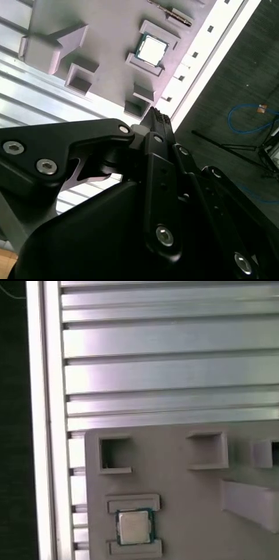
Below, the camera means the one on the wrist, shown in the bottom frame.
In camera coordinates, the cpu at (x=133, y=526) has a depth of 352 millimeters.
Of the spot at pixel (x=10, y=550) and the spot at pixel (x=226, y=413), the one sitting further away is the spot at pixel (x=10, y=550).
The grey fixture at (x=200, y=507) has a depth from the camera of 371 millimeters.
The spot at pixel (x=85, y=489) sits 374 millimeters from the camera.
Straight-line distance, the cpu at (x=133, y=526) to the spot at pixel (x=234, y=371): 200 millimeters.
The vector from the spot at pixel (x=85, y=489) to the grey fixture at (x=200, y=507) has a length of 124 millimeters.
